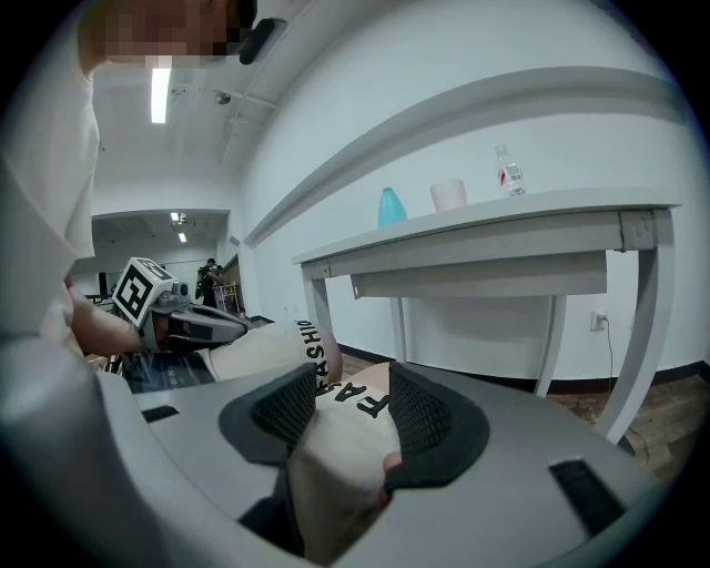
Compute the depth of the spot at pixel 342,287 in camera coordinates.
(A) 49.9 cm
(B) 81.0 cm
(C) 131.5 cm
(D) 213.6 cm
C

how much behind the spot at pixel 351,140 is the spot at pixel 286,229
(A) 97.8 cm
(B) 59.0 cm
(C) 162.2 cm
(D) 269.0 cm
A

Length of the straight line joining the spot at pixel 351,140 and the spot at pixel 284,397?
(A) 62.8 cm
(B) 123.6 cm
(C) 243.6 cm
B

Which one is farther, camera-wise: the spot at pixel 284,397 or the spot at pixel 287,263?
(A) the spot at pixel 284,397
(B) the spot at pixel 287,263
B

